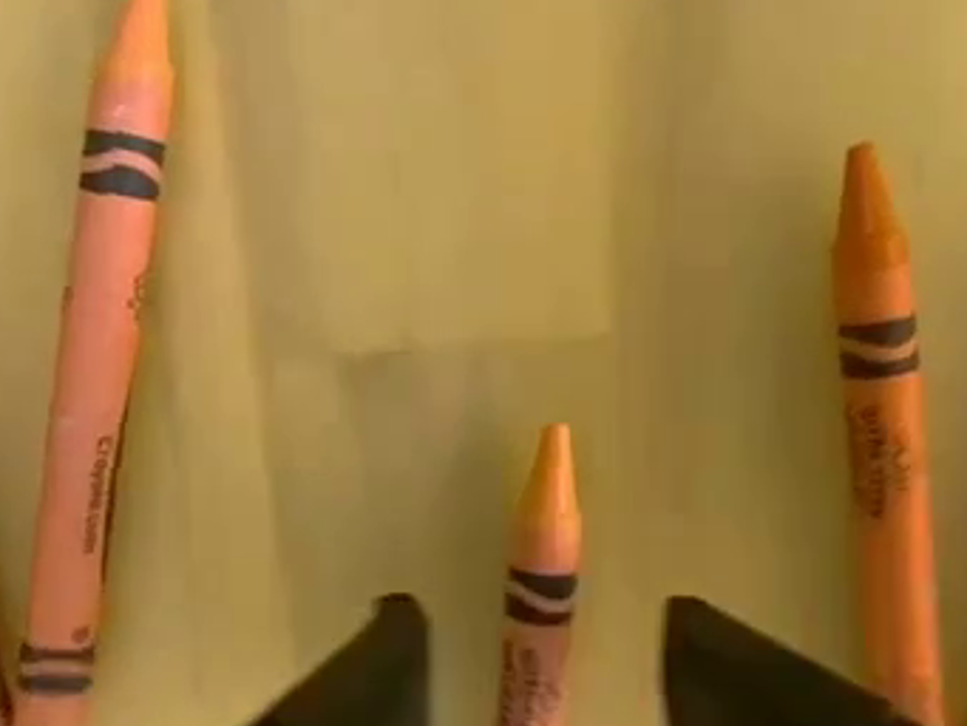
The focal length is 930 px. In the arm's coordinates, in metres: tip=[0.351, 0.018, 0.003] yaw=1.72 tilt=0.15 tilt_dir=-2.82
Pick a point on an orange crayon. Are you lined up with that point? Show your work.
Orange crayon: pixel (523, 690)
Where the gripper would land: (563, 625)
Gap right in the image ≈ -0.005 m
Gap up in the image ≈ -0.008 m
Image right, in the arm's axes = (cos(yaw), sin(yaw)) = (cos(1.72), sin(1.72)) = (-0.149, 0.989)
Image up, in the arm's axes = (-sin(yaw), cos(yaw)) = (-0.989, -0.149)
Move = gap right × image right + gap up × image up = -0.005 × (-0.149, 0.989) + (-0.008) × (-0.989, -0.149) = (0.009, -0.004) m
New position = tip + move = (0.351, 0.018) + (0.009, -0.004) = (0.360, 0.014) m
Length of the move = √(0.009² + (-0.004)²) = 0.010 m
Lined up (within 0.02 m)? 0.010 < 0.02, so yes
